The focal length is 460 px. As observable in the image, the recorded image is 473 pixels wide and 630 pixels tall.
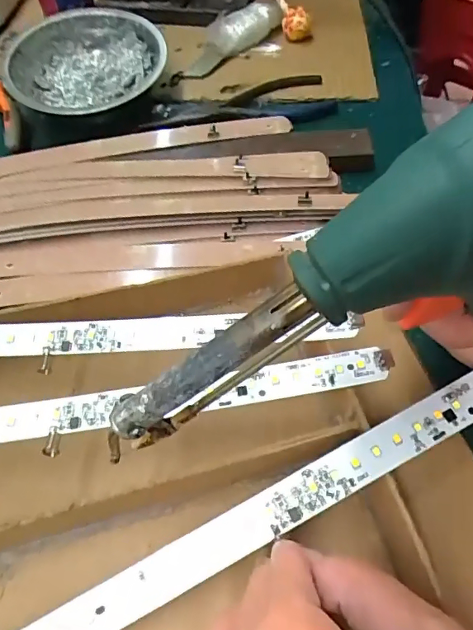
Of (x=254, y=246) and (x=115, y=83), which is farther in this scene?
(x=115, y=83)

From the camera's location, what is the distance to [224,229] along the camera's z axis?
11.43 inches

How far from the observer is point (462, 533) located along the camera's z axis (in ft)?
0.692

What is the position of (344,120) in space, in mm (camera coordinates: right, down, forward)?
(89, -159, 381)

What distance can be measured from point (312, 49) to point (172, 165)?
206mm

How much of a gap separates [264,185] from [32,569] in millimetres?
249

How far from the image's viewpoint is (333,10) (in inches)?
17.73

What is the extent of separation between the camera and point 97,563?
0.678ft

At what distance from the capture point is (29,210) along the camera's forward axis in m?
0.313

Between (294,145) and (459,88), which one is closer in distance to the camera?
(294,145)

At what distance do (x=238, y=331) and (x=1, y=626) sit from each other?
0.166 meters

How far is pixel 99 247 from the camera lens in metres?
0.286

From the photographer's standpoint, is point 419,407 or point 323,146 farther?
point 323,146

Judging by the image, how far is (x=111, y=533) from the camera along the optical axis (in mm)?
211

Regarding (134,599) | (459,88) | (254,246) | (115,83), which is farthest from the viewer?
(459,88)

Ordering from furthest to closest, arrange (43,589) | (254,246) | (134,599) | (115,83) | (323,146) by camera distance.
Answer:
(115,83)
(323,146)
(254,246)
(43,589)
(134,599)

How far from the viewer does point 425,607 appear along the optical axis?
0.480 feet

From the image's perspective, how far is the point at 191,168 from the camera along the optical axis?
32.0cm

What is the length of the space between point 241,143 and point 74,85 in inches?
6.39

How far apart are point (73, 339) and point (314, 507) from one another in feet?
0.449

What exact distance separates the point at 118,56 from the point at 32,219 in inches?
7.18

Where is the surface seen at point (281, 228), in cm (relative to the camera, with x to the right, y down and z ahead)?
(2.9, -5.5, 29.3)

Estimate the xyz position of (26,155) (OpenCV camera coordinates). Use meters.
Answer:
(-0.152, -0.116, 0.335)
